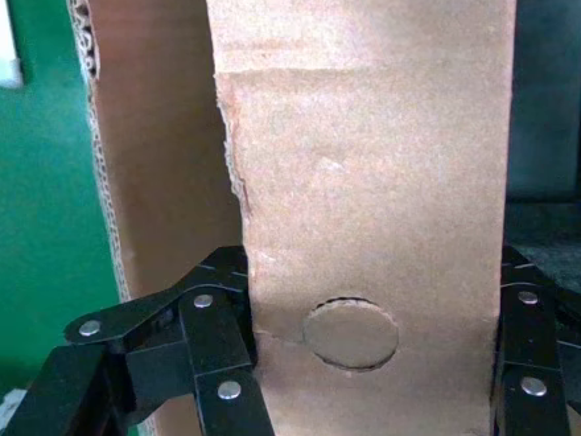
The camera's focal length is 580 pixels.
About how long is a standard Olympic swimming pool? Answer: 50 metres
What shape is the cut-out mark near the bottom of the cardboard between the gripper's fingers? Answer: Round, slightly oval
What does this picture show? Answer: A black robot gripper has its fingers on either side of a brown cardboard flap, with a green surface visible on the left.
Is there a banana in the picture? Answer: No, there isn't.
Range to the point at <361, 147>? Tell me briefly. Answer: Somewhere near 112mm.
